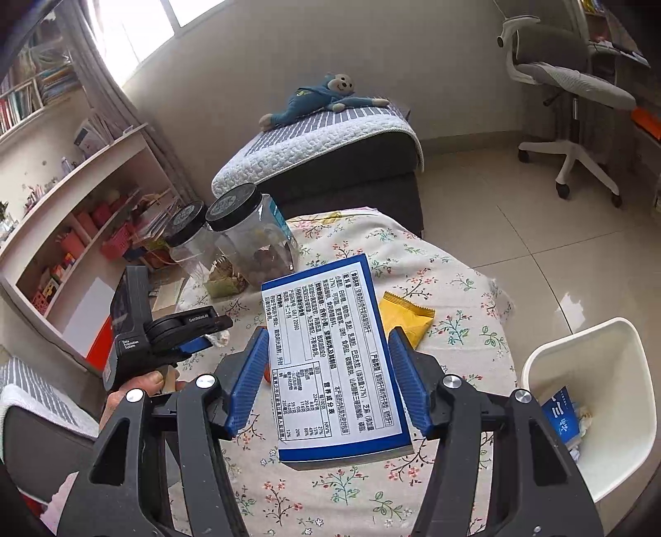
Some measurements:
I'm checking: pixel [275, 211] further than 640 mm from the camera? No.
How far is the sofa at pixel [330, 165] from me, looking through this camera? 565 mm.
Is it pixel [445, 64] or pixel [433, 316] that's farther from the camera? Pixel [445, 64].
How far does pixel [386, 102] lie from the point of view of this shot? 603 mm.
